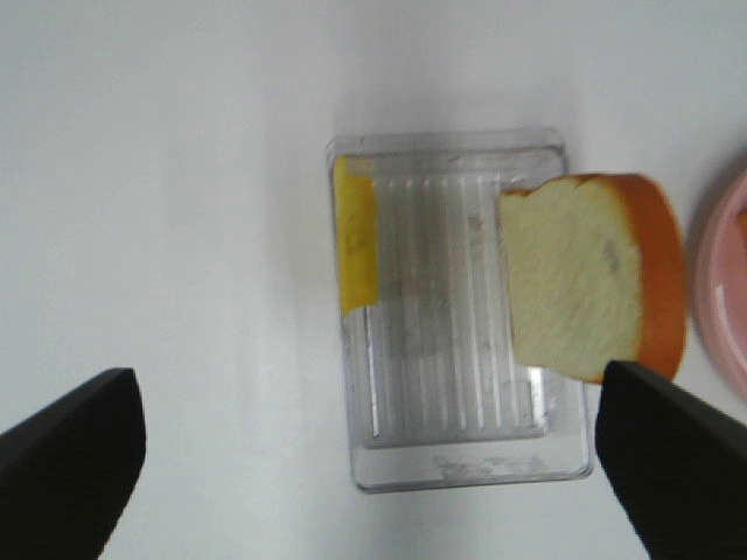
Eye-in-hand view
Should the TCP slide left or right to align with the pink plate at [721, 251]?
right

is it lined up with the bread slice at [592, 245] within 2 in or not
no

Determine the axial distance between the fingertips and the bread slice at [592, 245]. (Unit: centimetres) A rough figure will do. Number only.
14

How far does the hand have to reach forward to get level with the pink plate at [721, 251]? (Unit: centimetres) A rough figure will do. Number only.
24

